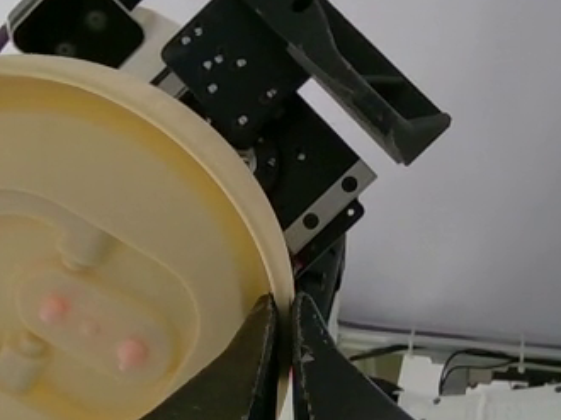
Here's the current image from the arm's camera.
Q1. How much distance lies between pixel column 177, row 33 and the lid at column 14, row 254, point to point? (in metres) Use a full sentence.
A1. The distance from pixel column 177, row 33 to the lid at column 14, row 254 is 0.134 metres.

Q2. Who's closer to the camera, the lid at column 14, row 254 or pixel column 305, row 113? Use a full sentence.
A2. Between the lid at column 14, row 254 and pixel column 305, row 113, the one closer to the camera is the lid at column 14, row 254.

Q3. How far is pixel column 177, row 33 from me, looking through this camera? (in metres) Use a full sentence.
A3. The camera depth at pixel column 177, row 33 is 0.263 metres.

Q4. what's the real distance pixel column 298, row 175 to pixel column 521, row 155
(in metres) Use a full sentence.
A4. The direct distance between pixel column 298, row 175 and pixel column 521, row 155 works out to 0.490 metres.

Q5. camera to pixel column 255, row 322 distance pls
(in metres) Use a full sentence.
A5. Seen from the camera, pixel column 255, row 322 lies at a depth of 0.119 metres.

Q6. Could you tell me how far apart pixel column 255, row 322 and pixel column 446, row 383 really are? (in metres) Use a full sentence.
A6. As the crow flies, pixel column 255, row 322 to pixel column 446, row 383 is 0.754 metres.

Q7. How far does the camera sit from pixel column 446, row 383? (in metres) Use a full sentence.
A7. Pixel column 446, row 383 has a depth from the camera of 0.816 metres.

